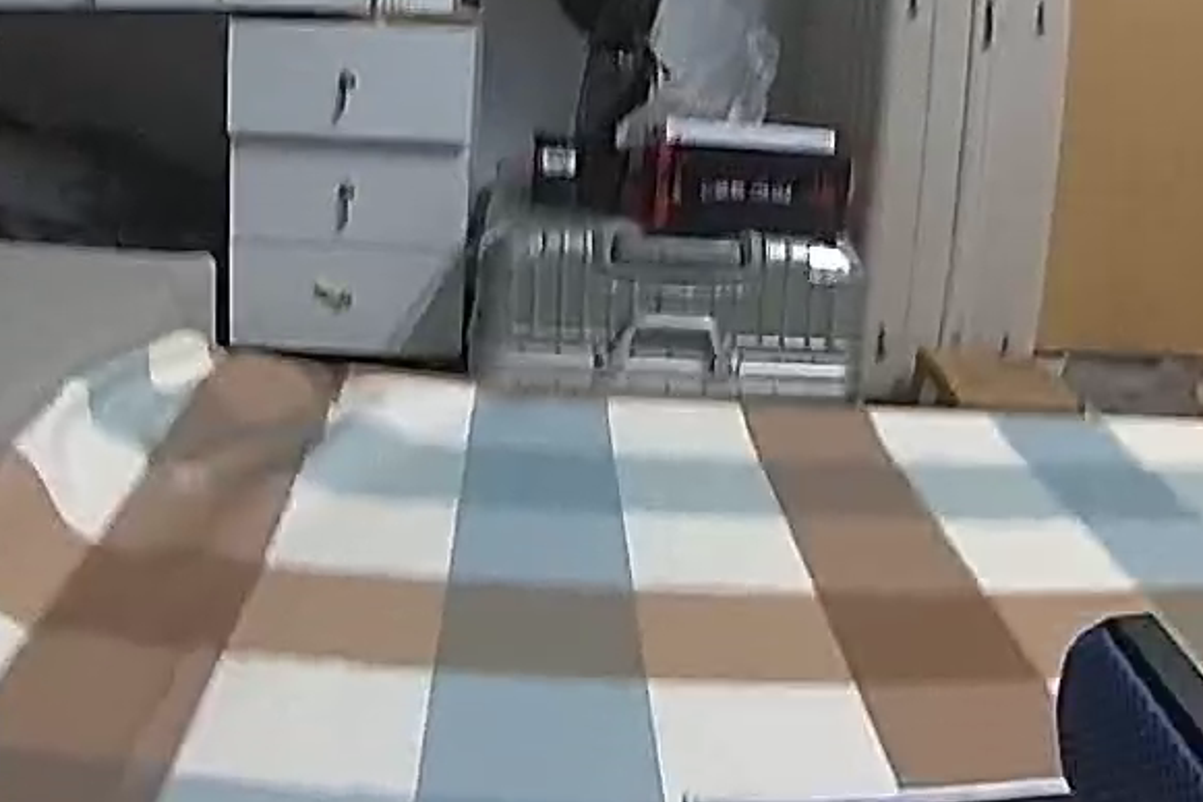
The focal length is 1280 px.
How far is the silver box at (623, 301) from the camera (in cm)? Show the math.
Physical span ≈ 46.8 cm
Opposite edges: (474, 289), (858, 322)
Span in pixels = sqrt((858 - 474)^2 + (322 - 289)^2) = 385 px
Depth = focal length * physical span / span in pixels = 1280 * 46.8 / 385 = 155.6 cm
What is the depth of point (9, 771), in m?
0.294
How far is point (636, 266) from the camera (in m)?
1.511
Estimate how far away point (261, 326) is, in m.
1.801
